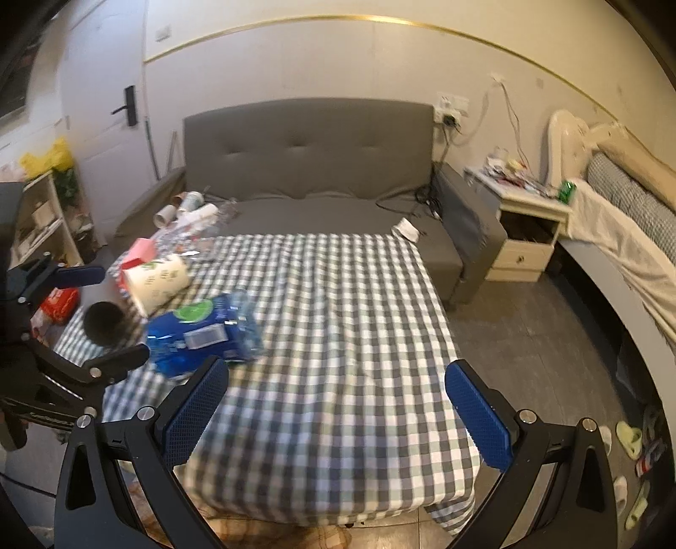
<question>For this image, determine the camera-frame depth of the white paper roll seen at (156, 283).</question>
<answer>approx. 27.6 centimeters</answer>
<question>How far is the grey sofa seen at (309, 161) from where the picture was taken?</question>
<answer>approx. 102.8 centimeters</answer>
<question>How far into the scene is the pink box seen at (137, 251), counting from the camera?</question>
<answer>approx. 31.1 centimeters</answer>
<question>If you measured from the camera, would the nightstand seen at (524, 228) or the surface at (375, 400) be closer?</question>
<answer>the surface at (375, 400)</answer>
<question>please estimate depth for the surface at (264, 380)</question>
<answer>approx. 23.5 centimeters</answer>
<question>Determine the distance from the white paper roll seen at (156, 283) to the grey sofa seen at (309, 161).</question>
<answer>approx. 92.5 centimeters</answer>
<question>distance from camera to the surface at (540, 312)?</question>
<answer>approx. 97.2 centimeters</answer>
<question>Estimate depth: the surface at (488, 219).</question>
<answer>approx. 69.4 centimeters</answer>
